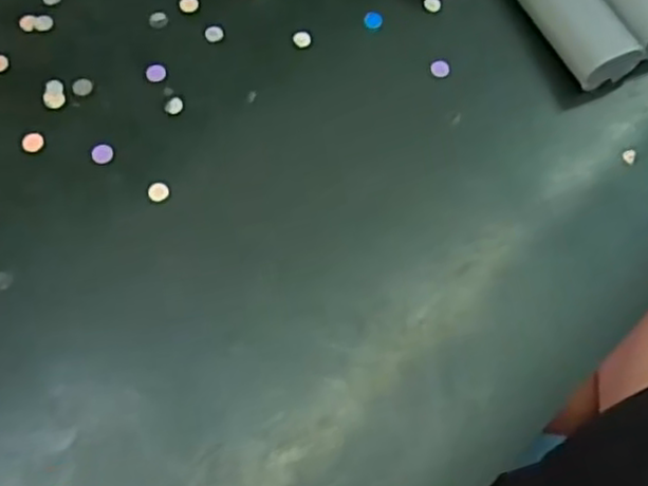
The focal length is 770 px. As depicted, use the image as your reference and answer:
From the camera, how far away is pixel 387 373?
0.947ft

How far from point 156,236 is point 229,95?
0.069 meters

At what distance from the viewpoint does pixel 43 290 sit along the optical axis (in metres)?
0.294

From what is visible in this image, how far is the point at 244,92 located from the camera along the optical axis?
1.076 ft

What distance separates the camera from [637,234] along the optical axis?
31.8 centimetres

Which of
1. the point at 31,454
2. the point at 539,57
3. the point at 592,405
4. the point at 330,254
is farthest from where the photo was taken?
the point at 592,405

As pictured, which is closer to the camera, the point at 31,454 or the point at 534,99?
the point at 31,454

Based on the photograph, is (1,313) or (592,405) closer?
(1,313)

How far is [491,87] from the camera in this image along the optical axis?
33.5 centimetres

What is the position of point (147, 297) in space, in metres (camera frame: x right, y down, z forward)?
(-0.067, 0.021, 0.296)

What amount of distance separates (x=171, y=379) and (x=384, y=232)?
99 millimetres

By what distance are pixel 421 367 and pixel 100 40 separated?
196 mm

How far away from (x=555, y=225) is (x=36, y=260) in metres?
0.207

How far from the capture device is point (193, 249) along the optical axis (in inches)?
11.94

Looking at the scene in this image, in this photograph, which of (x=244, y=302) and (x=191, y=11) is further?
(x=191, y=11)

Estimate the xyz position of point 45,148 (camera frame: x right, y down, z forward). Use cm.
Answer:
(-11.4, -3.9, 31.5)

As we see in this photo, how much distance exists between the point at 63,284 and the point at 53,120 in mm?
72

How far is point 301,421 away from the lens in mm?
279

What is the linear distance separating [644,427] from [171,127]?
429 millimetres

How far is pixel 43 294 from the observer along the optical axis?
294 millimetres

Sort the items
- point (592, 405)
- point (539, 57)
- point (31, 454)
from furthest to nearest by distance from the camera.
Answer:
point (592, 405) → point (539, 57) → point (31, 454)

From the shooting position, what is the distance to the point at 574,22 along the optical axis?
0.333m

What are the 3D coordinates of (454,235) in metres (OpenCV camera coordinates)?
(0.053, -0.003, 0.309)
